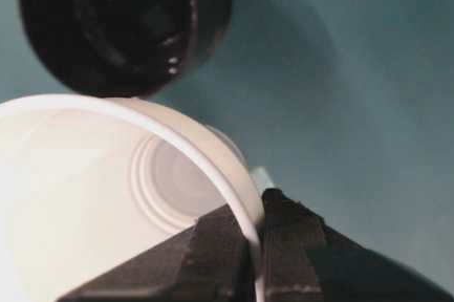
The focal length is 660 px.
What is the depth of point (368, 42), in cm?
30.2
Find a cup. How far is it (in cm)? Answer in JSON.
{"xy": [63, 225], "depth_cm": 15.2}
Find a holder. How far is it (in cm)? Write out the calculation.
Pixel: (126, 9)
Edge pixels: (20, 14), (231, 14)
Apparent span = 231 - 20 = 211 px
Real span ~ 8.9 cm
Distance = focal length * real span / apparent span = 660 * 8.9 / 211 = 27.8 cm
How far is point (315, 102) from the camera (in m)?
0.32
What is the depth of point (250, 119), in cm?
32.4
